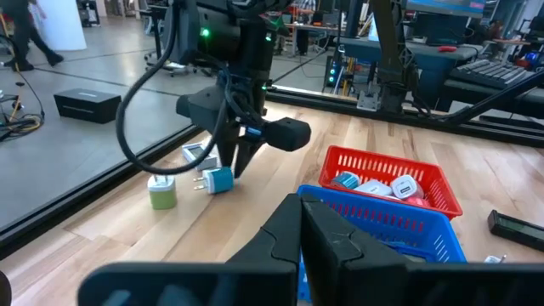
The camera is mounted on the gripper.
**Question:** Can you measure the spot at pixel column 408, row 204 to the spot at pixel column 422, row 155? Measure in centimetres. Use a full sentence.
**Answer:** The vector from the spot at pixel column 408, row 204 to the spot at pixel column 422, row 155 has a length of 28.6 cm.

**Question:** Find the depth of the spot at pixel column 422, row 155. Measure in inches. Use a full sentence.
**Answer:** The camera sees the spot at pixel column 422, row 155 at a depth of 20.9 in.

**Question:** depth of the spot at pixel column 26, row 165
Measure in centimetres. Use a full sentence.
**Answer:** Along the camera's viewing axis, the spot at pixel column 26, row 165 is 184.7 cm out.

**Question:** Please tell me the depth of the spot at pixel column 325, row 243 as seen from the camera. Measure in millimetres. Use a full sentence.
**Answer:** Looking through the camera, the spot at pixel column 325, row 243 is about 68 mm away.

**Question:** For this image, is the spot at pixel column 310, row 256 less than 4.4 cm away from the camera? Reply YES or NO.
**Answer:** NO

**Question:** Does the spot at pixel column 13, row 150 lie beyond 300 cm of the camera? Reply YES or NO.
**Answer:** NO

